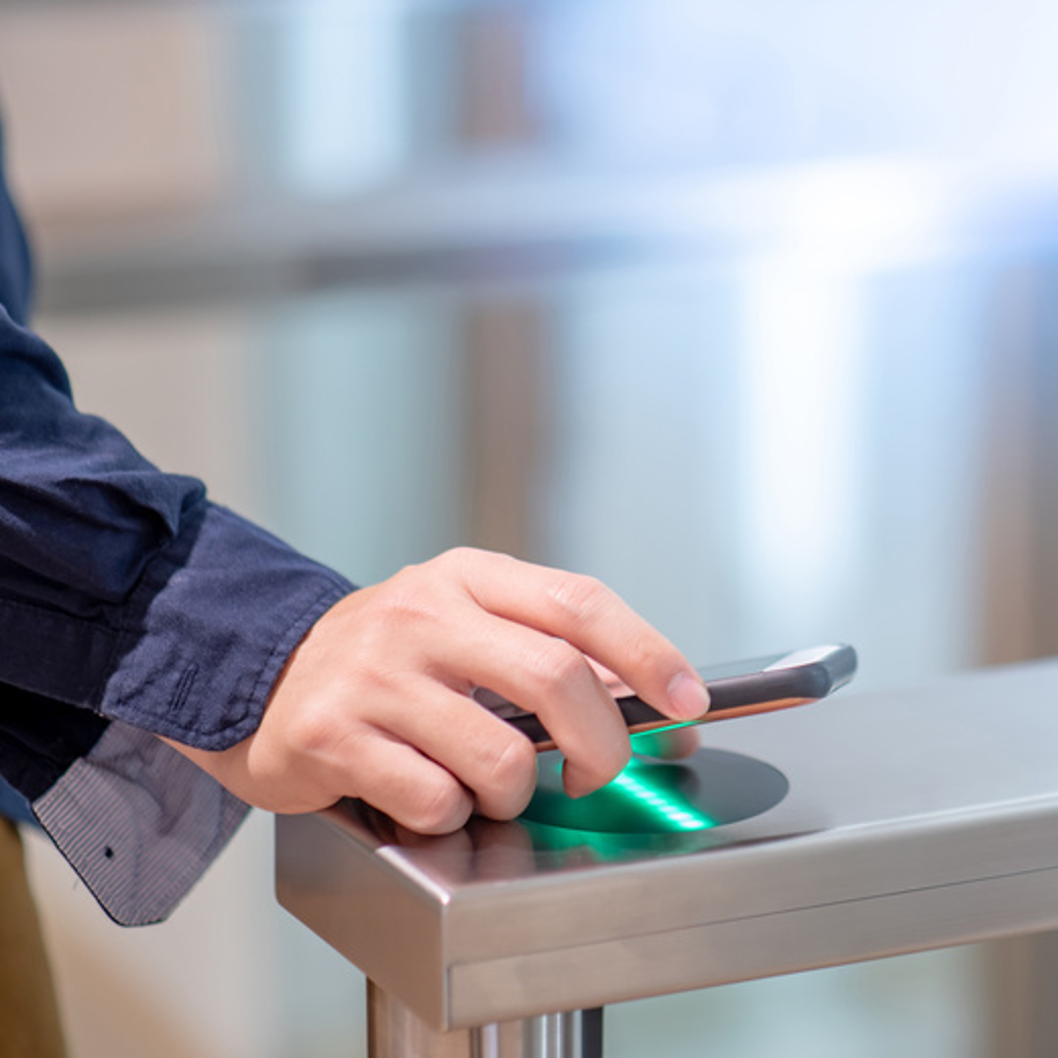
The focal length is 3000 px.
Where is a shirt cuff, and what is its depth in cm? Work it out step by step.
Pixel: (216, 631)
Edge pixels: (149, 729), (277, 540)
Size in the image = sqrt((277 - 149)^2 + (729 - 540)^2) = 228 px
True size ≈ 8.7 cm
Depth = focal length * true size / size in the image = 3000 * 8.7 / 228 = 114.5 cm
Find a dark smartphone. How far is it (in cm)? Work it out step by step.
Pixel: (723, 690)
Edge pixels: (503, 719), (857, 666)
Size in the image = sqrt((857 - 503)^2 + (719 - 666)^2) = 358 px
True size ≈ 12.2 cm
Depth = focal length * true size / size in the image = 3000 * 12.2 / 358 = 102.2 cm
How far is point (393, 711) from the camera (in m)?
1.036
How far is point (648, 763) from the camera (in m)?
1.078
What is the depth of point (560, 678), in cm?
101.3
